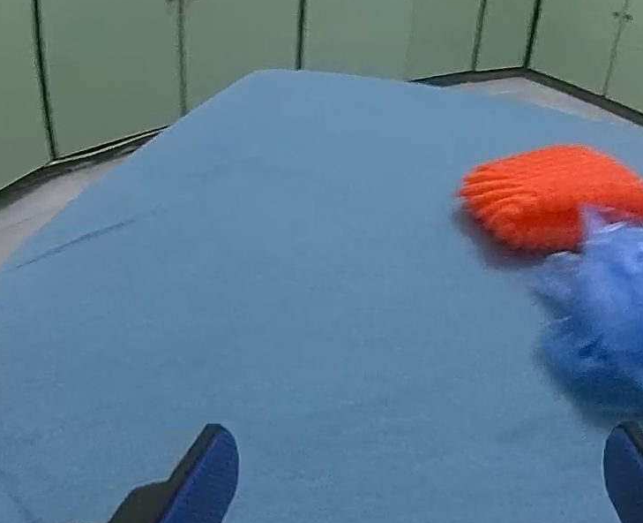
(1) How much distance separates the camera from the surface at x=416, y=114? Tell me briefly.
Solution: Roughly 45.4 cm.
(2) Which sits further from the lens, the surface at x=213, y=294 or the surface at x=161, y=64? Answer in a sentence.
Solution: The farther one is the surface at x=161, y=64.
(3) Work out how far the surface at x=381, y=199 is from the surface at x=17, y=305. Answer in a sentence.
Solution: I get 21.7 cm.
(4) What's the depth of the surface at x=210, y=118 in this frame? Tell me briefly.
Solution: 43.9 cm or so.
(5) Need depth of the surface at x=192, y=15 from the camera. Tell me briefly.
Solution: Around 148.3 cm.
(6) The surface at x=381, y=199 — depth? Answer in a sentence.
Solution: It's roughly 32.8 cm from the lens.
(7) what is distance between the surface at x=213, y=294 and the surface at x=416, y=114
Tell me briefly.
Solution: ~28.1 cm
